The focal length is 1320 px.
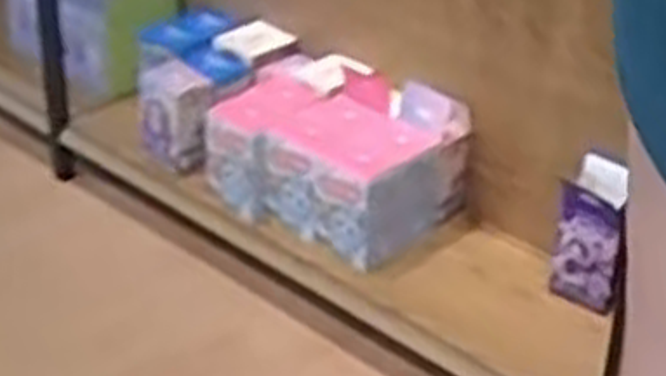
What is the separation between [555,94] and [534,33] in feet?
0.321

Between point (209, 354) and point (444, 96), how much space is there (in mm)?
568

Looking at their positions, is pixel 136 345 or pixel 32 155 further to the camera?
pixel 32 155

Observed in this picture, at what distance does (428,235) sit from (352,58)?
13.55 inches

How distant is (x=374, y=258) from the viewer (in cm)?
212.6

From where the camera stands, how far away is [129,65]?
2.718m

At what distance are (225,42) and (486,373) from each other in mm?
803

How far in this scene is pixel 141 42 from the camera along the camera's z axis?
2.490 meters

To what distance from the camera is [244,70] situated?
2.338m

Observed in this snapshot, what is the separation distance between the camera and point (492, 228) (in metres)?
2.092

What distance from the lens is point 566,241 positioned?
6.435ft

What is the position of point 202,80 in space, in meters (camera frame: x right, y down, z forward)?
(-0.232, -0.191, 2.356)

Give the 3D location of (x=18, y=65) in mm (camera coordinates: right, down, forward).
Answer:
(-618, -241, 2604)

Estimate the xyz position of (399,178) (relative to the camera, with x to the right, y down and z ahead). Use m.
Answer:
(0.105, -0.015, 2.091)

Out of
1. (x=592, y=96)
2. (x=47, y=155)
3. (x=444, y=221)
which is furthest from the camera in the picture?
(x=47, y=155)

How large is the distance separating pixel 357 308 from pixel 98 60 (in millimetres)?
888

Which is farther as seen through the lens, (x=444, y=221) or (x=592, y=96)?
(x=444, y=221)

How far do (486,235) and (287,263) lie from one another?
33.2 centimetres

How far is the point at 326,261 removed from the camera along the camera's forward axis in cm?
214.4

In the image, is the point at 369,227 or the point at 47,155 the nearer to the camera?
the point at 369,227

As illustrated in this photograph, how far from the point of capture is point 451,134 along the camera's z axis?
7.036ft

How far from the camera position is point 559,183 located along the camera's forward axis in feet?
6.570

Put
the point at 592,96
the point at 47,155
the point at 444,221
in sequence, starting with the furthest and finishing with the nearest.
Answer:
the point at 47,155 → the point at 444,221 → the point at 592,96
